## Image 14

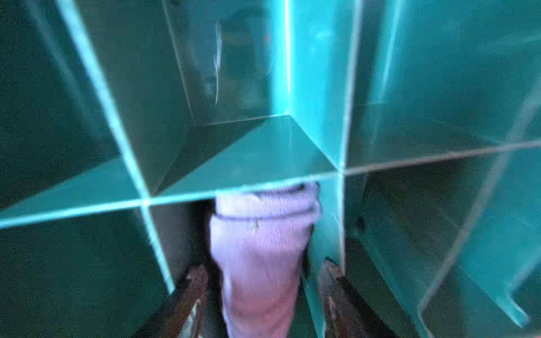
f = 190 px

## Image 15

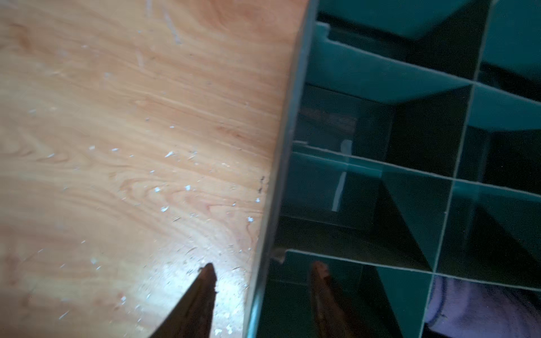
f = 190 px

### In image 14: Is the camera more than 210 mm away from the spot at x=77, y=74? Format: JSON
{"result": false}

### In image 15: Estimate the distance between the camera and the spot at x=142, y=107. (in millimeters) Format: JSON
{"result_mm": 168}

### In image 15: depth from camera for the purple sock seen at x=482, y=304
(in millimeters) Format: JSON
{"result_mm": 139}

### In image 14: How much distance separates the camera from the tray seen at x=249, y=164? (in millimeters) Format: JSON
{"result_mm": 72}

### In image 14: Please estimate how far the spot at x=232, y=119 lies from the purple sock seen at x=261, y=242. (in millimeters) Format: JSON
{"result_mm": 69}

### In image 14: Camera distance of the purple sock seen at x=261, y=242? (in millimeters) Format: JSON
{"result_mm": 79}

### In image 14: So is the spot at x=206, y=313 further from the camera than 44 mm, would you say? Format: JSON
{"result": true}

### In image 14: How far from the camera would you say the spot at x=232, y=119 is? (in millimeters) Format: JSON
{"result_mm": 115}

